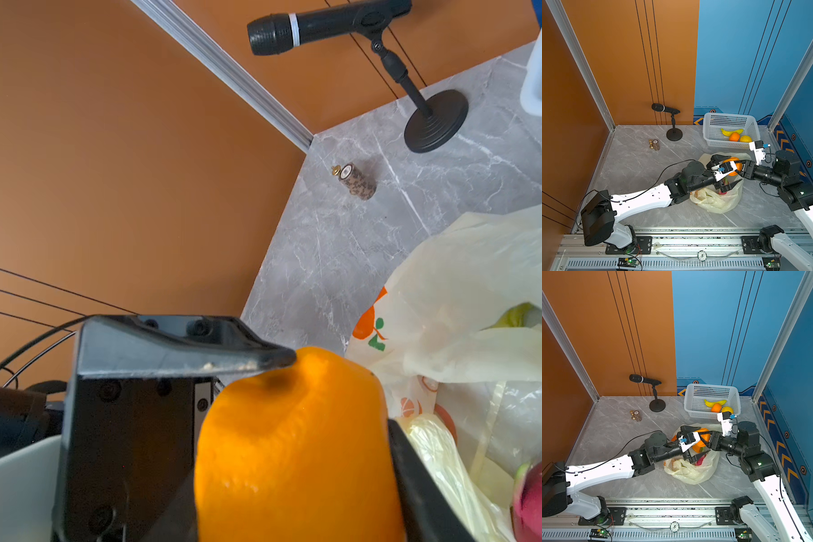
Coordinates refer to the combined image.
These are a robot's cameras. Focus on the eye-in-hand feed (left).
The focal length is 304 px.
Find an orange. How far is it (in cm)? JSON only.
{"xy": [291, 421], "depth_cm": 7.2}
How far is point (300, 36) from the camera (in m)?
0.426
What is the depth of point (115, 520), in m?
0.111
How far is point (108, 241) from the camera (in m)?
0.679
